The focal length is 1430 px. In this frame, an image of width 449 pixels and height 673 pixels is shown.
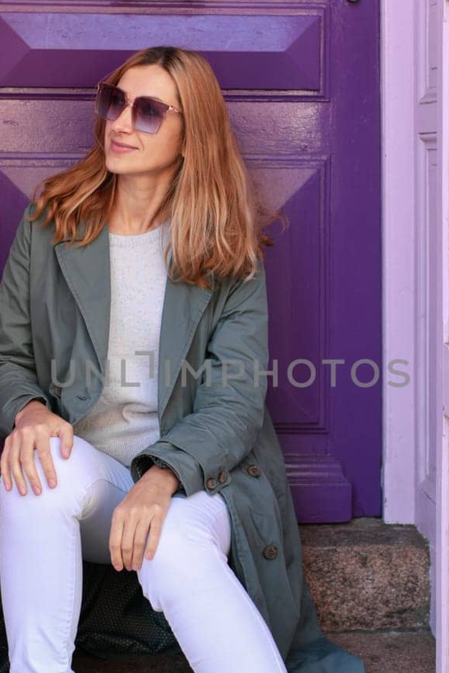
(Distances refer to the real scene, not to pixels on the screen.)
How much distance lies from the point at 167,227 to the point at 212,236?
0.39ft

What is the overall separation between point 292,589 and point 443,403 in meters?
0.49

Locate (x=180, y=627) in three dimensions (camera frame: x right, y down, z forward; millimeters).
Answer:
(-74, 488, 2384)

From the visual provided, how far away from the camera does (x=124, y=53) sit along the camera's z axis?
3.19 m

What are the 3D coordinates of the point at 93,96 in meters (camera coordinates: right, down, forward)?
(-0.30, -0.54, 3.24)

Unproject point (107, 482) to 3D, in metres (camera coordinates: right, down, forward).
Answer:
(-0.21, 0.26, 2.57)

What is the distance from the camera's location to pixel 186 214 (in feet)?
9.04

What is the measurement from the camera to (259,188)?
3272 mm

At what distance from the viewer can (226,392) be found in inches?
106

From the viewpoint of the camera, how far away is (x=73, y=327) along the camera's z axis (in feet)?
9.14

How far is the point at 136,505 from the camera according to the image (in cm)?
240

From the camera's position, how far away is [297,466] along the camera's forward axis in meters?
3.33

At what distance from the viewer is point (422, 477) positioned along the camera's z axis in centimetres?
326

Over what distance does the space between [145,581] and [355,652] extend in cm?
80

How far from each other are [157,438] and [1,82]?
3.12 ft

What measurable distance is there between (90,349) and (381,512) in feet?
3.22

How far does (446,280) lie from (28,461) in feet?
2.62

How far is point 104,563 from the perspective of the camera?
2751 mm

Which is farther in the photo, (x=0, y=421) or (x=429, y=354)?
(x=429, y=354)

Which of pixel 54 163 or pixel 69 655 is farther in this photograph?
pixel 54 163

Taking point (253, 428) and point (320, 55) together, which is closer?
point (253, 428)
